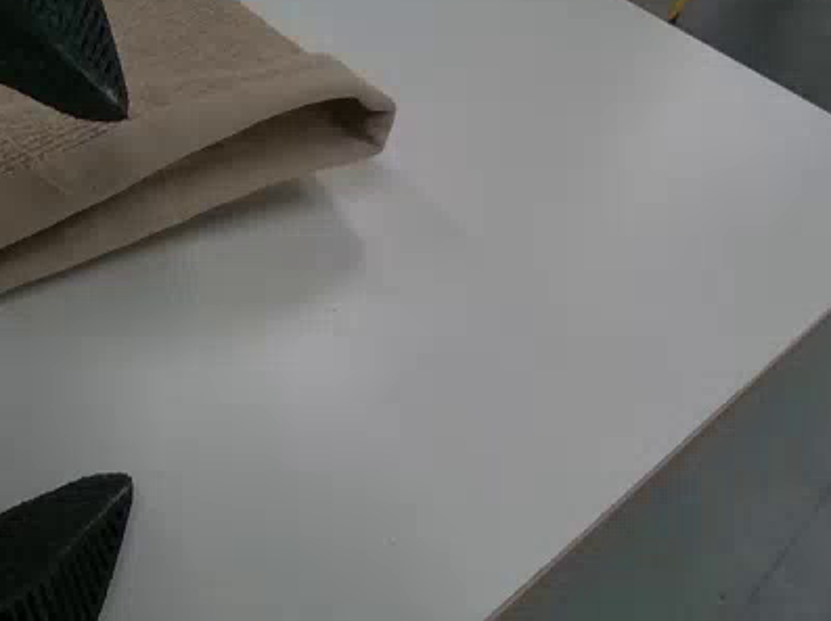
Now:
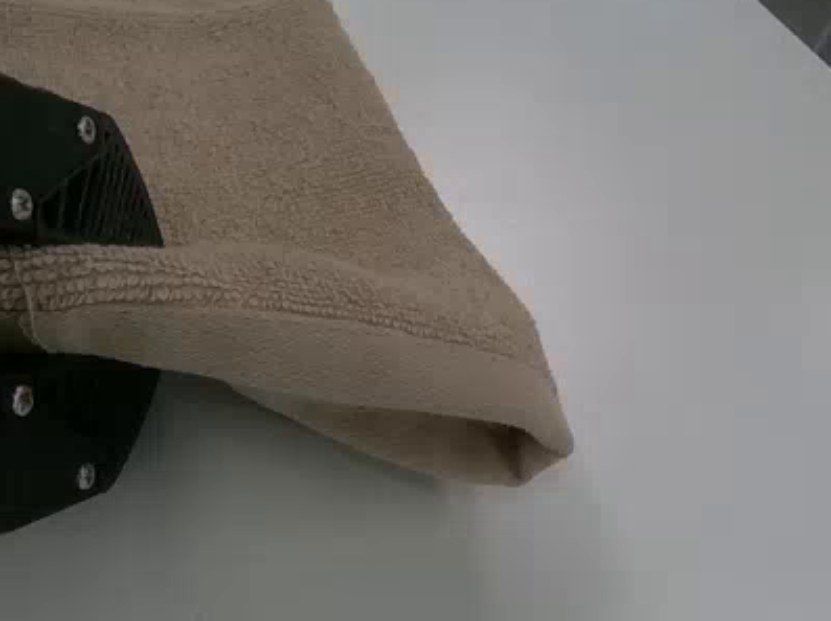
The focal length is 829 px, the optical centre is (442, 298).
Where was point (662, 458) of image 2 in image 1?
[452, 144]
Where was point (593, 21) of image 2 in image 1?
out of view
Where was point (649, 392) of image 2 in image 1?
[433, 115]
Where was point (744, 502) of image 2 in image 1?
[510, 158]
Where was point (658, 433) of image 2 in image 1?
[446, 134]
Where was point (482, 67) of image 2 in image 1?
out of view
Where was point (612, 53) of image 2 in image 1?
out of view
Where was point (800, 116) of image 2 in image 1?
out of view
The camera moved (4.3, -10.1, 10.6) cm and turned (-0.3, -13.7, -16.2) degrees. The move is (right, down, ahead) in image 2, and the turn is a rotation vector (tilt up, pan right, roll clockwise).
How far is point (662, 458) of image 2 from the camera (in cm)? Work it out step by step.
Match in image 1: (452, 144)
Lens distortion: small
Without the rotation = (452, 144) rotated by (0.3, 13.7, 16.2) degrees = (698, 171)
Parallax in y = 171 - 458 = -287 px
Pixels from centre = 171 - 298 = -127 px
Depth = (focal length · move down - pixels from centre · move ahead) / parallax = (829 · (-10.1) - (-127) · 10.6) / (-287) = (-8372.9 - (-1346.2)) / (-287) = -7026.7 / (-287) = 24.5 cm
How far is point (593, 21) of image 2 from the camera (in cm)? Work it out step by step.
Match in image 1: out of view, so can't triangulate
Depth ≈ 44.0 cm
